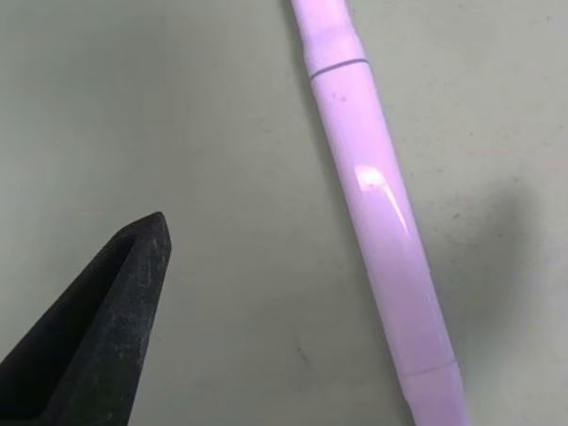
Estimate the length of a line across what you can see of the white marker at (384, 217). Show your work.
Physical size: about 1.6 cm
Edge pixels: (353, 227), (412, 210)
Size in the image = sqrt((412 - 353)^2 + (227 - 210)^2) = 61 px
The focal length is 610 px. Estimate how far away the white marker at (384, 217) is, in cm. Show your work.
Distance = focal length * physical size / size in the image = 610 * 1.6 / 61 = 16.0 cm
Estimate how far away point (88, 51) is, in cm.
17.5
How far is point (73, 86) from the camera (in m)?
0.175
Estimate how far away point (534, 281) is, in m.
0.165
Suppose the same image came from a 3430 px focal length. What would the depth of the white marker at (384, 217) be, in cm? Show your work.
Distance = focal length * physical size / size in the image = 3430 * 1.6 / 61 = 90.0 cm
